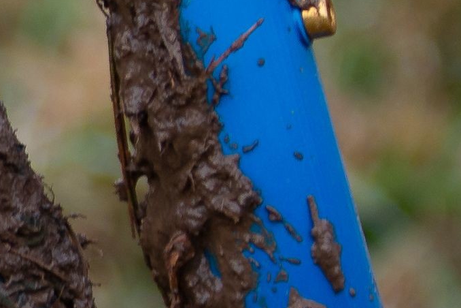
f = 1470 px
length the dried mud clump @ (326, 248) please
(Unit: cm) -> 1.9 centimeters
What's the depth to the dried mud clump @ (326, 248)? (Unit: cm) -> 27.9 centimeters
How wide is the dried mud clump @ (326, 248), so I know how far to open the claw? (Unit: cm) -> 0.6 centimeters
